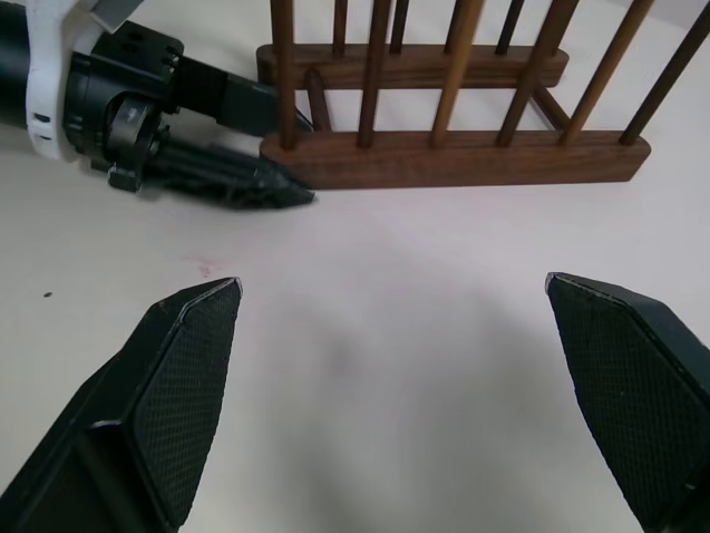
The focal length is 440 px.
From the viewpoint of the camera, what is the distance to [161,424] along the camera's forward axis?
0.063 metres

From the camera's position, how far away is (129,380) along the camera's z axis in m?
0.061

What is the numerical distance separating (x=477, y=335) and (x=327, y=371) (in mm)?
59

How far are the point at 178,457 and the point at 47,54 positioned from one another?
0.165 m

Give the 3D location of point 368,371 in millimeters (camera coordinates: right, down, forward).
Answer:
(5, 39, 162)

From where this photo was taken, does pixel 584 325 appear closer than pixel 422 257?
Yes

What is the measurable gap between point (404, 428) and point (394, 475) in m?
0.015

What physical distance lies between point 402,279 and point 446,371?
0.154ft

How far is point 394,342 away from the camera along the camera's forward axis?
0.170m

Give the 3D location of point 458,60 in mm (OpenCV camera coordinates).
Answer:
(41, -82, 174)

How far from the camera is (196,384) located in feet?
0.249

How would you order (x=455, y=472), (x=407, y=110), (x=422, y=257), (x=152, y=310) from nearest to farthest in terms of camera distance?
(x=152, y=310) < (x=455, y=472) < (x=422, y=257) < (x=407, y=110)

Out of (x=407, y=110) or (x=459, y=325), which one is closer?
(x=459, y=325)

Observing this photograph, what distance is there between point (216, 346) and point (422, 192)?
0.550 feet

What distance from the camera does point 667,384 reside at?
0.211ft

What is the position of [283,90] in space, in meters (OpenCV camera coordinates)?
(-0.031, -0.077, 0.191)

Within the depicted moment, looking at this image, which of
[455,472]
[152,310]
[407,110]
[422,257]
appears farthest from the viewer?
[407,110]

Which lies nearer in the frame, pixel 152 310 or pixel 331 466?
pixel 152 310

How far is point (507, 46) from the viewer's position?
289mm

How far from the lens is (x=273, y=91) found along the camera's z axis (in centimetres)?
22.4

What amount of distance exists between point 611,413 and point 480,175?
0.173 meters

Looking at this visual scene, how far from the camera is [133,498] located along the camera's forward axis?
0.201ft

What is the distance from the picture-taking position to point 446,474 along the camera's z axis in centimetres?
13.8
